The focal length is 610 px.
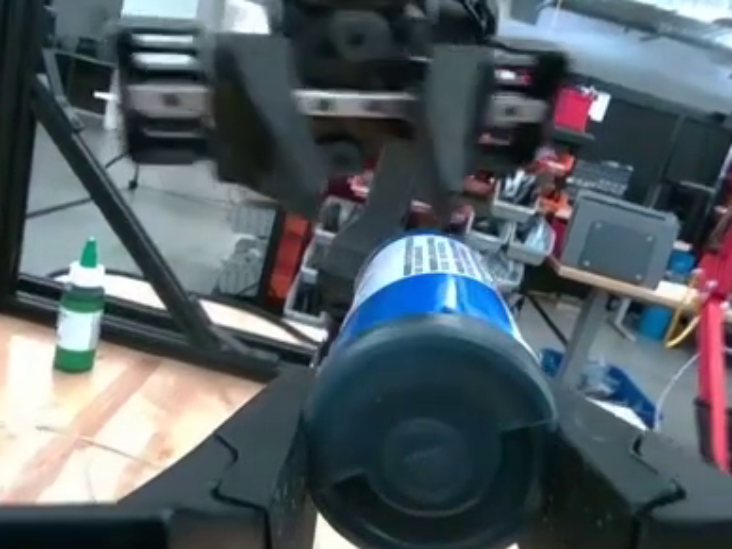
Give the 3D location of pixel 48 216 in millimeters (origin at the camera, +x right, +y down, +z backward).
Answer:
(-1691, -311, -3156)

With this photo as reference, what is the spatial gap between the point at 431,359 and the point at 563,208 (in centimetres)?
212.6

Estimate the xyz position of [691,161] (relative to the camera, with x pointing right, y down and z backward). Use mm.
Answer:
(1996, -695, -3764)

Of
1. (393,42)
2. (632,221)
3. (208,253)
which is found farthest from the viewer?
(208,253)

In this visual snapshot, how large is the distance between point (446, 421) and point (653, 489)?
0.026 meters

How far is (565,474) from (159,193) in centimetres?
448.3

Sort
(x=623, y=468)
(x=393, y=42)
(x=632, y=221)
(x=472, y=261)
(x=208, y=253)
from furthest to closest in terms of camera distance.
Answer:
(x=208, y=253), (x=632, y=221), (x=393, y=42), (x=472, y=261), (x=623, y=468)

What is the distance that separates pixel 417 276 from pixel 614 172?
3.880m

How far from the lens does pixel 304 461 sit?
0.077m

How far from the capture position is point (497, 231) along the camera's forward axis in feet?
6.769

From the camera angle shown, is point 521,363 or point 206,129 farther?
point 206,129

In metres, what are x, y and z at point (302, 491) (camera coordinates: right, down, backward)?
(-0.008, 0.028, -0.078)

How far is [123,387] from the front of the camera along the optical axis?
0.517 meters

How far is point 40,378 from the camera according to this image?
500 millimetres

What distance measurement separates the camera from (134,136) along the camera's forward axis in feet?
0.788

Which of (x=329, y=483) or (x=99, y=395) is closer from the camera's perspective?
(x=329, y=483)

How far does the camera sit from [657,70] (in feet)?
14.240

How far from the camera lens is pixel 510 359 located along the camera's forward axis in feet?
0.254

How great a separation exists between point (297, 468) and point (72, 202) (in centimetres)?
368.0

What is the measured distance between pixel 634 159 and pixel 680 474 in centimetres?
400.5

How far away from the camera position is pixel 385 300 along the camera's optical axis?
93 millimetres

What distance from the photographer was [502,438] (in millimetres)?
79

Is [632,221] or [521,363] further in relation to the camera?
[632,221]
